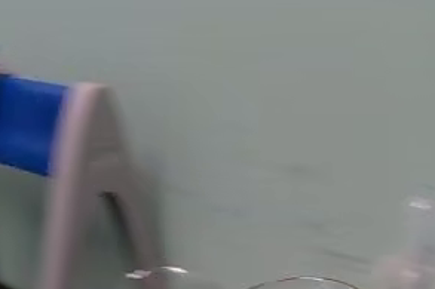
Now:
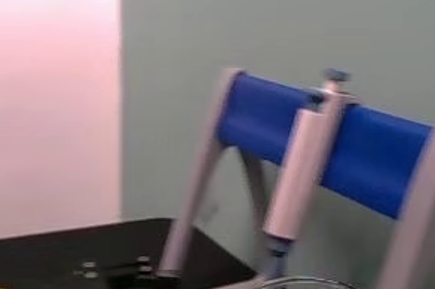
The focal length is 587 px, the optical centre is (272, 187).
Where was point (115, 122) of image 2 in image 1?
out of view
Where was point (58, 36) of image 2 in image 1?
out of view
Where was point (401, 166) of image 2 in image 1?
[50, 127]
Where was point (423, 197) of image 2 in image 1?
[68, 152]
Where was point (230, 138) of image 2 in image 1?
out of view
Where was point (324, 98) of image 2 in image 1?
out of view
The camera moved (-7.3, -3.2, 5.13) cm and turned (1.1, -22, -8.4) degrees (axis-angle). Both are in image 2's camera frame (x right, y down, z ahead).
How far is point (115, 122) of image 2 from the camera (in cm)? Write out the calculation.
Same point in image 1: out of view, so can't triangulate
Depth: about 109.6 cm
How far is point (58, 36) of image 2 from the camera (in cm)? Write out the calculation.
Same point in image 1: out of view, so can't triangulate
Depth: about 99.6 cm
